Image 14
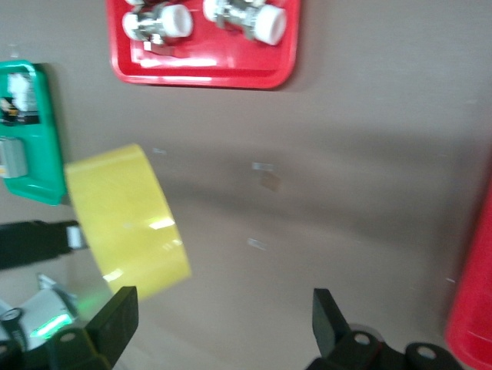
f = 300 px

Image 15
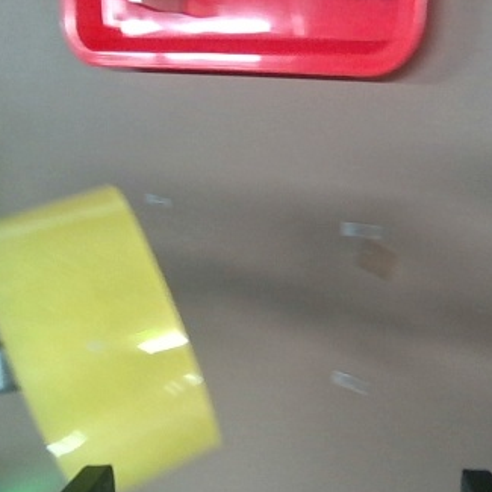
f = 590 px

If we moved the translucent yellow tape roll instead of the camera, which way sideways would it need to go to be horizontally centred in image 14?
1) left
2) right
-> 2) right
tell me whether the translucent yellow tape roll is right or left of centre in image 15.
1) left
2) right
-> 1) left
